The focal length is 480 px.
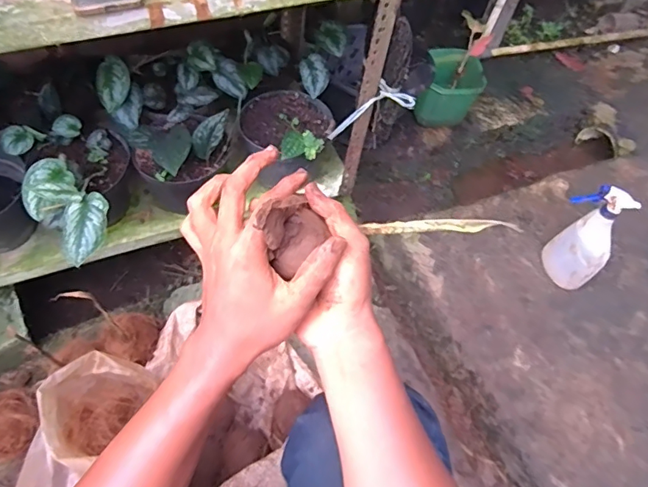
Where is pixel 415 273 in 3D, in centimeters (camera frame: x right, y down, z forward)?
(20.0, 6.4, 109.2)

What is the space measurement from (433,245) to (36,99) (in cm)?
87.2

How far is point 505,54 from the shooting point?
147.1cm

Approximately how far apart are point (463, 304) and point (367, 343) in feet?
2.388

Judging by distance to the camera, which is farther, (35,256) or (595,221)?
(595,221)

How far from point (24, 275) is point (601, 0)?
1.918m

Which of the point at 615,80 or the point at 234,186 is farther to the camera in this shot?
the point at 615,80

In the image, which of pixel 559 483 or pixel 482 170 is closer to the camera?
pixel 559 483

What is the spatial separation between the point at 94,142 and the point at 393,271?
69.8 centimetres

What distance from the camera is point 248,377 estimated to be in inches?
34.94

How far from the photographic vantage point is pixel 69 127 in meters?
0.751

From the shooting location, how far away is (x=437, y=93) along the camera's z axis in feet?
4.104

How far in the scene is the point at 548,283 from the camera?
107.6 cm

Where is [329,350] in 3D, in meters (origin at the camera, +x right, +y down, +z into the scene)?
(0.003, 0.085, 0.390)

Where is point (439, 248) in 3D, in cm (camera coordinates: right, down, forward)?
(25.8, 1.0, 111.4)

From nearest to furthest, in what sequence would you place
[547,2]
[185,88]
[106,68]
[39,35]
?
1. [39,35]
2. [106,68]
3. [185,88]
4. [547,2]

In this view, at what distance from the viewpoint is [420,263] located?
3.597ft

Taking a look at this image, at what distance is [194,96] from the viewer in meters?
0.891

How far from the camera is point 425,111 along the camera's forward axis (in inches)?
50.10

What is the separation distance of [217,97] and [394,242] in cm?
51.2

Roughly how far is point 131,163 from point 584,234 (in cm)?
90.4

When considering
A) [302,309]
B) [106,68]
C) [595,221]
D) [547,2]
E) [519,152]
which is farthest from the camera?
[547,2]

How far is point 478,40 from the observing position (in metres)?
1.283
